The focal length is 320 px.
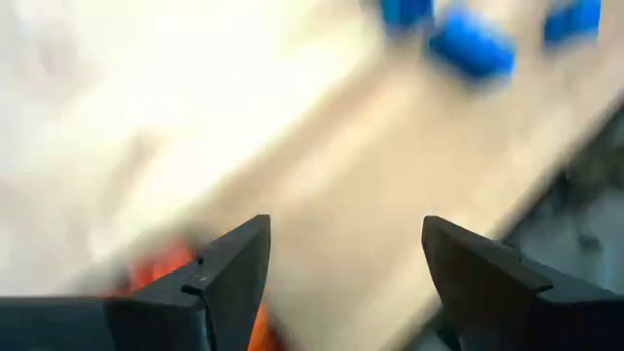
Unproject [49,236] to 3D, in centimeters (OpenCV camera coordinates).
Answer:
(-16.6, 3.6, 19.5)

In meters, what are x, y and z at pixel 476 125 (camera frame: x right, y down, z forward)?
(0.136, -0.045, 0.265)

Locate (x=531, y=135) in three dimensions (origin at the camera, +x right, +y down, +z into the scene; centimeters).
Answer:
(19.4, -3.9, 27.9)

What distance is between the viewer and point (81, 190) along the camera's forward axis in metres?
0.20

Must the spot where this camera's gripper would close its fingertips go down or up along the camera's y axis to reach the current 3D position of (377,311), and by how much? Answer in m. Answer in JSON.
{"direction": "down", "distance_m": 0.087}

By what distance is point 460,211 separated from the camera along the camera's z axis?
26.4 cm

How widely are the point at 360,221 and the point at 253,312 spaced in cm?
16.3

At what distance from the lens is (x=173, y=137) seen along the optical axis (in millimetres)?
210

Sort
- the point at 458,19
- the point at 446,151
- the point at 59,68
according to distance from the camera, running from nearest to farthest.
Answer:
the point at 59,68 → the point at 458,19 → the point at 446,151

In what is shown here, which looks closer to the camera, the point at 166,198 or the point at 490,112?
the point at 166,198

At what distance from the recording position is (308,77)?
0.754 ft

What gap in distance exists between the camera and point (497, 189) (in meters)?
0.27

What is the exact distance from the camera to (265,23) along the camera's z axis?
0.22m

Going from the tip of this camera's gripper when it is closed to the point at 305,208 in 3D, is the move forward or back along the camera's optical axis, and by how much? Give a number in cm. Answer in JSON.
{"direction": "forward", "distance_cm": 12.3}

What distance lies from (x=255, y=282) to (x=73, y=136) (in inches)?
7.11

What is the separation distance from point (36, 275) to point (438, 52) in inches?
12.55

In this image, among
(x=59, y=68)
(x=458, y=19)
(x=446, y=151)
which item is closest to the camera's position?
(x=59, y=68)

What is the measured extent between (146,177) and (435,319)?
245 mm

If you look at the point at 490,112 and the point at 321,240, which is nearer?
the point at 321,240

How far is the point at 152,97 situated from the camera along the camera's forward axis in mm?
206

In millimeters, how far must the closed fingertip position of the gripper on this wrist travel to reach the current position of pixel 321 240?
130

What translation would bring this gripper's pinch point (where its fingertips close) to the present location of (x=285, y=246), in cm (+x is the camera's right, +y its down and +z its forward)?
(-3.1, 3.0, 12.1)

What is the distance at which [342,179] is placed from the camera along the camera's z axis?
238 millimetres

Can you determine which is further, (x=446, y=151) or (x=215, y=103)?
(x=446, y=151)

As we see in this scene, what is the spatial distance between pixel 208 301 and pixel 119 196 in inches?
7.02

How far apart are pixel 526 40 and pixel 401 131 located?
0.480ft

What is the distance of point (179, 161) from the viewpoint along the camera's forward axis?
211mm
